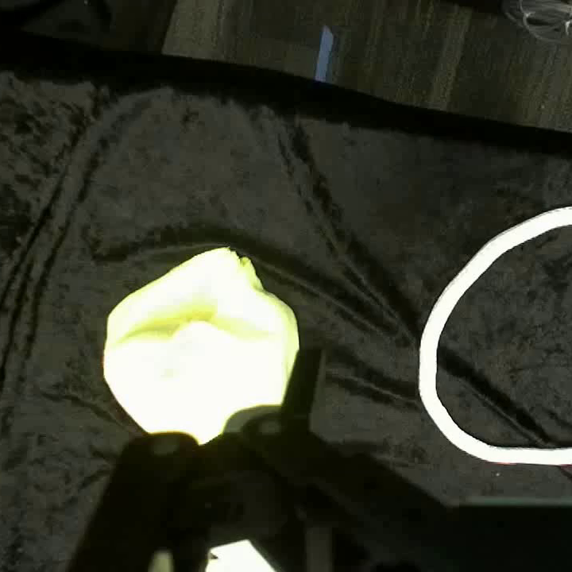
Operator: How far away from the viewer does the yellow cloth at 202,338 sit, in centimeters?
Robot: 42.1 centimeters or so.
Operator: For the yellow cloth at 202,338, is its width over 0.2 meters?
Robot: Nope
